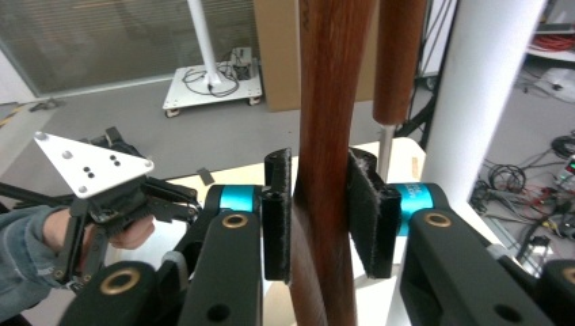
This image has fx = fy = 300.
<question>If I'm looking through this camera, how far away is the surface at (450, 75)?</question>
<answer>0.09 m</answer>
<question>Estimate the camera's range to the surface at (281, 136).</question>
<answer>1.74 m</answer>
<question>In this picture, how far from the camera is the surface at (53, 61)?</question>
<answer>2.26 m</answer>
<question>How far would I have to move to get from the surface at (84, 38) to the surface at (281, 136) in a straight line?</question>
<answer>1.75 m</answer>
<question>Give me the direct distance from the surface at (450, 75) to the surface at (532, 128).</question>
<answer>2.06 m</answer>
